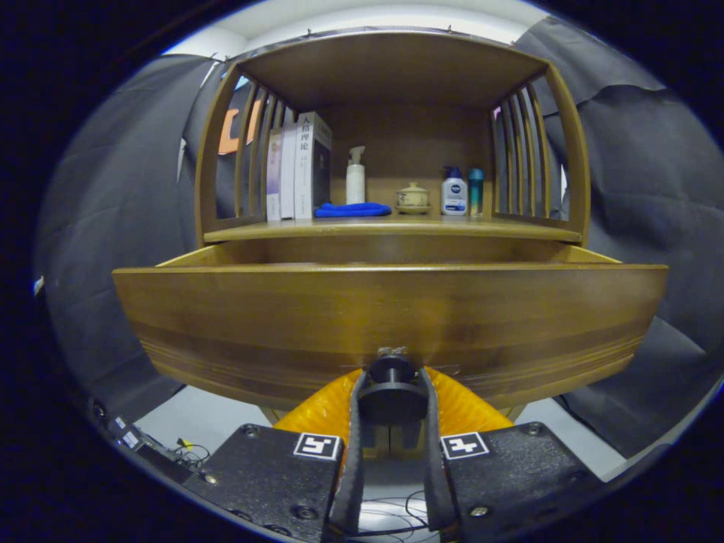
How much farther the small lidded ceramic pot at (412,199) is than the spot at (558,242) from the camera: 25.4 centimetres.
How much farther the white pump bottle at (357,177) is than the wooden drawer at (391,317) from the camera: 40.8 centimetres.
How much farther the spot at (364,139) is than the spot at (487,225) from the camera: 27.9 centimetres.
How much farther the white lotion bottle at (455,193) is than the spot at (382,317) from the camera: 39.1 centimetres.
